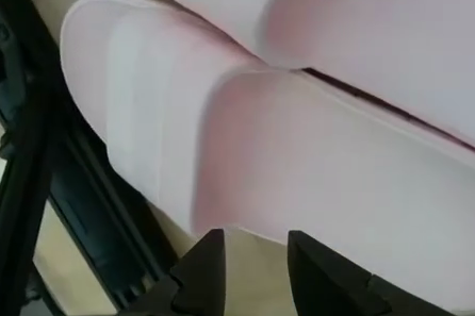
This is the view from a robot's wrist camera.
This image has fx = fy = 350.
<question>side-to-side offset of the pink slide at pixel (449, 222) from fingertips
[millimeters] Use a full sentence.</question>
<answer>With respect to the gripper tips, the lateral displacement of the pink slide at pixel (449, 222) is 94 mm to the right.</answer>
<question>Please estimate how far the pink slide at pixel (449, 222) lies ahead of the gripper tips along its pointing axis. [millimeters] Use a full sentence.</question>
<answer>For the fingertips to be even with the pink slide at pixel (449, 222), the arm must advance 46 mm.</answer>
